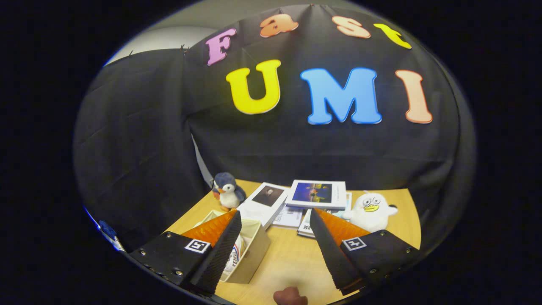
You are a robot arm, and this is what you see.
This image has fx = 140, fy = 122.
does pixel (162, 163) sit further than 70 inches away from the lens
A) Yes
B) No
B
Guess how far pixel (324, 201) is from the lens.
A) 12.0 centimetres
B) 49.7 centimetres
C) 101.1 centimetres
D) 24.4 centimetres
B
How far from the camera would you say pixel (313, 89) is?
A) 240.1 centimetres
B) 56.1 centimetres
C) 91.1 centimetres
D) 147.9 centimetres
B
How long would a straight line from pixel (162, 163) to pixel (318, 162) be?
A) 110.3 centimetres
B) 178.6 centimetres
A
